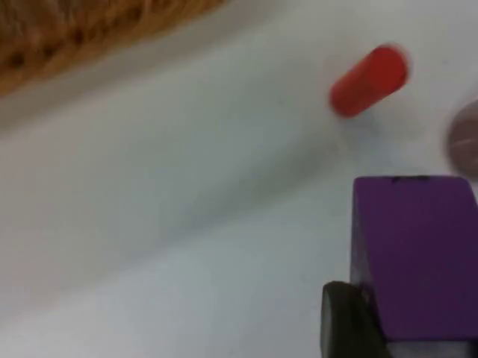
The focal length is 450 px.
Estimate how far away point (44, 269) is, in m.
0.294
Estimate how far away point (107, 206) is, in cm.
30.4
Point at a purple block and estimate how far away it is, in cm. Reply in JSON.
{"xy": [414, 256], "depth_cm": 11.4}
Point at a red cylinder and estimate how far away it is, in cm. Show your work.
Location: (370, 80)
Opposite edges: (356, 64), (380, 99)
Span in pixels = √((380 - 356)² + (99 - 64)²) = 42 px
True span ≈ 2.7 cm
Depth = focal length · true span / span in pixels = 450 · 2.7 / 42 = 28.9 cm
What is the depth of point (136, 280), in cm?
30.5
